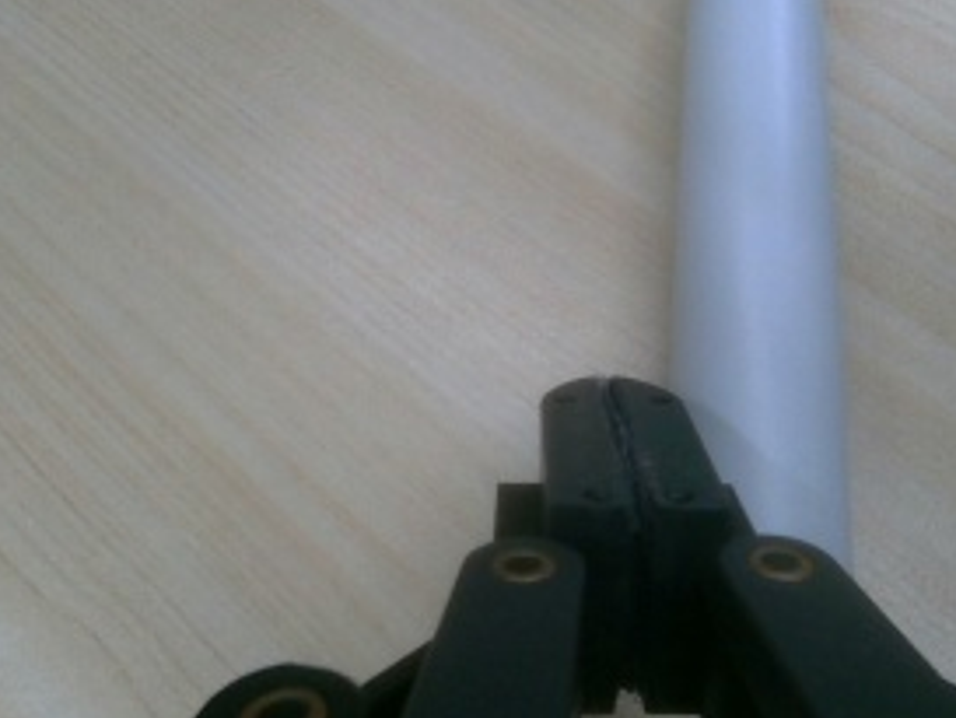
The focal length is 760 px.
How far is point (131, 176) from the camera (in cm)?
15.2
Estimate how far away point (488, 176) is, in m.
0.15
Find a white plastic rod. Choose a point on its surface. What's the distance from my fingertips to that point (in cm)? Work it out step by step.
Where the fingertips would meet: at (594, 446), depth ≈ 11.2 cm
White plastic rod: at (754, 359), depth ≈ 10.8 cm
Forward = object depth − fingertip depth = 10.8 − 11.2 = -0.4 cm
Right of the fingertips ≈ 2.3 cm
Down from the fingertips ≈ -1.3 cm
Distance = √(forward² + right² + down²) = √((-0.4)² + 2.3² + (-1.3)²) = 2.7 cm
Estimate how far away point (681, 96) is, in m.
0.15
